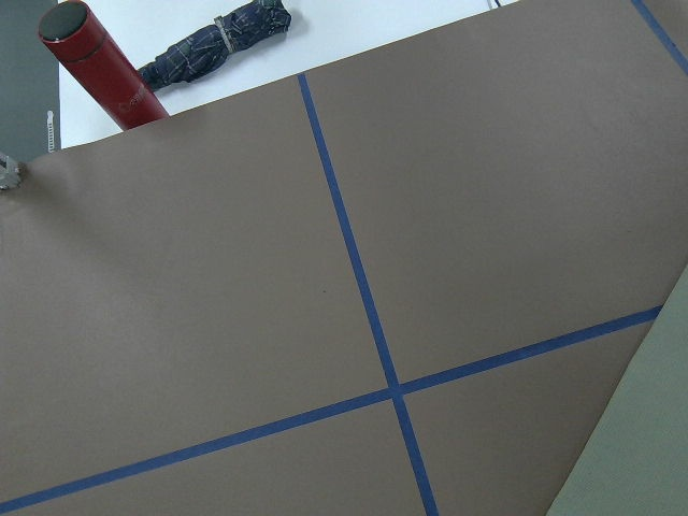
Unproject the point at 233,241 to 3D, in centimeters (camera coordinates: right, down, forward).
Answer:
(-12.0, -2.1, 54.3)

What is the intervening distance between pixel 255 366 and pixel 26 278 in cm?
29.8

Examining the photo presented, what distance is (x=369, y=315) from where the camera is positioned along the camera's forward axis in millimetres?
487

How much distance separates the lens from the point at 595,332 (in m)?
0.448

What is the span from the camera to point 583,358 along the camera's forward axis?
0.441 m

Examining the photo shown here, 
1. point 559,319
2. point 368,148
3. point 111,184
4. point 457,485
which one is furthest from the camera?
point 111,184

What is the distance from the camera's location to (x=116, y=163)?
610 mm

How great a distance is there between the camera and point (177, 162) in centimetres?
59.6

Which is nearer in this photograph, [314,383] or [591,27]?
[314,383]

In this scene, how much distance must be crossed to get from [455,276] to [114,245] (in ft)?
1.239

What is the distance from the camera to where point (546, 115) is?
541mm

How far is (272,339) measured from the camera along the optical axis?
494mm

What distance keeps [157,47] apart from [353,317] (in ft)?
1.975

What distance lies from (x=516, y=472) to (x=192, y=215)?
0.415 meters

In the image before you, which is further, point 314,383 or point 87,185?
point 87,185

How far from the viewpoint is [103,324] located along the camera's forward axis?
53.0cm

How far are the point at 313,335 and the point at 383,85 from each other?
0.310 metres

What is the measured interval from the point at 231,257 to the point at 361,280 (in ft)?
0.472

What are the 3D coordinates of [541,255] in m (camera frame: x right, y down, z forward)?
(0.190, -0.005, 0.483)

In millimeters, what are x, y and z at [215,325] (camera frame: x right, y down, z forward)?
(-131, 65, 509)

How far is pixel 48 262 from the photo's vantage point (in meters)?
0.571

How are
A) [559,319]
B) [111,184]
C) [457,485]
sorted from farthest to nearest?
[111,184]
[559,319]
[457,485]
